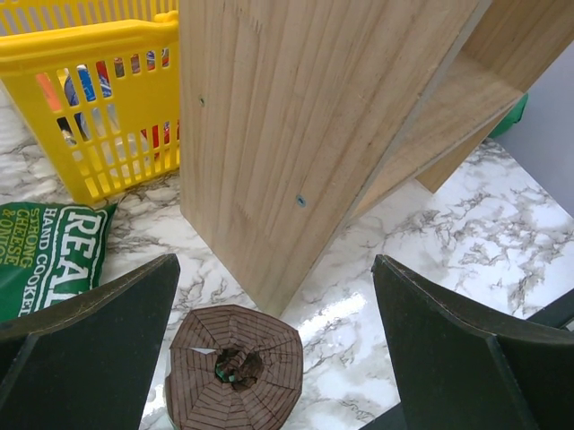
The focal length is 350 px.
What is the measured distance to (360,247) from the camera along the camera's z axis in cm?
51.7

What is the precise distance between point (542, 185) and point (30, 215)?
93.9cm

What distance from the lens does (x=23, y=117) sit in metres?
0.302

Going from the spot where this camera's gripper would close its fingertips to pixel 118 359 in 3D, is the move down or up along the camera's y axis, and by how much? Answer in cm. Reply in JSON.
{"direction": "down", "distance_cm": 2.2}

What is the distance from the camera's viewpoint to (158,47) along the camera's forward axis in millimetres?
310

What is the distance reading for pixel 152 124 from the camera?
39.9 cm

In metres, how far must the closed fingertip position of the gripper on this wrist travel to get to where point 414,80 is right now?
0.104

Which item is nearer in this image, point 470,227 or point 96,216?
point 96,216

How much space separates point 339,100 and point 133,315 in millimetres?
150

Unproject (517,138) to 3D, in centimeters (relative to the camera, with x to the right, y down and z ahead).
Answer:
(52.1, -18.5, 79.3)

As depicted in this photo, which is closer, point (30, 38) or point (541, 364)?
point (541, 364)

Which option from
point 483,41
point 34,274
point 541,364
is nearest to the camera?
point 541,364

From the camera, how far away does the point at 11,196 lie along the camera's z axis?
430 mm

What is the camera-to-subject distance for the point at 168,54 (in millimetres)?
345

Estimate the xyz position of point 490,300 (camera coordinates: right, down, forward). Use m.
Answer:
(0.300, 0.122, 0.521)

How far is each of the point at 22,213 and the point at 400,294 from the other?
1.384 feet

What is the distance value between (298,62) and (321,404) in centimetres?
34.6

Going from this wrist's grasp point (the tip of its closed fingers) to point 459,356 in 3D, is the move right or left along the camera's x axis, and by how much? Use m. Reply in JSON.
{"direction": "right", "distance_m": 0.043}

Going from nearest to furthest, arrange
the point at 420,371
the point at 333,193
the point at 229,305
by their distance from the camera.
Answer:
the point at 420,371
the point at 333,193
the point at 229,305

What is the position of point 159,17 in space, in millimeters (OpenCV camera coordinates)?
(-110, -171, 294)

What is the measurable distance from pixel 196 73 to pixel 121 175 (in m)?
0.205

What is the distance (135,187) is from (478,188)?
60.2cm

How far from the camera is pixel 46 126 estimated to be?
0.317 metres

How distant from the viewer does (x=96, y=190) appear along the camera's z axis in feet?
1.420

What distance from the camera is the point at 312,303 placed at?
449mm

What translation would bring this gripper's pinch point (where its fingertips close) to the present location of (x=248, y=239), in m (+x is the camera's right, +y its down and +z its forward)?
(-0.035, 0.002, 0.211)

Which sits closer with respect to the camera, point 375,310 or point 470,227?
point 375,310
